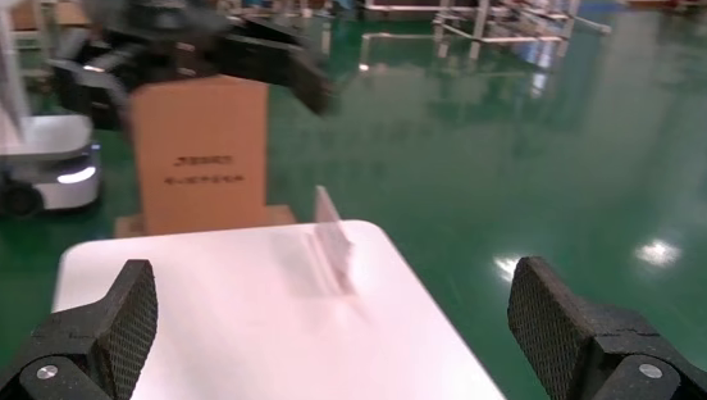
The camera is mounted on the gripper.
Where along the depth axis is the surface at (632, 200), counting from the camera?
2.65 m

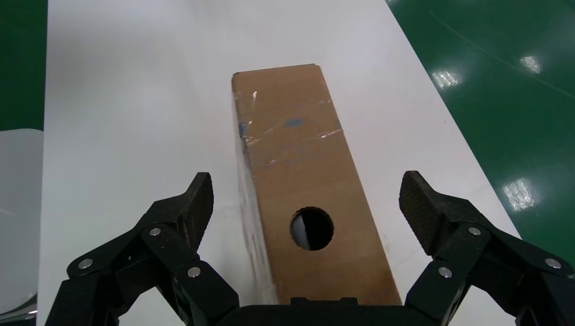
Where along the depth axis is the surface at (278, 56), counting from the camera?
0.47 m

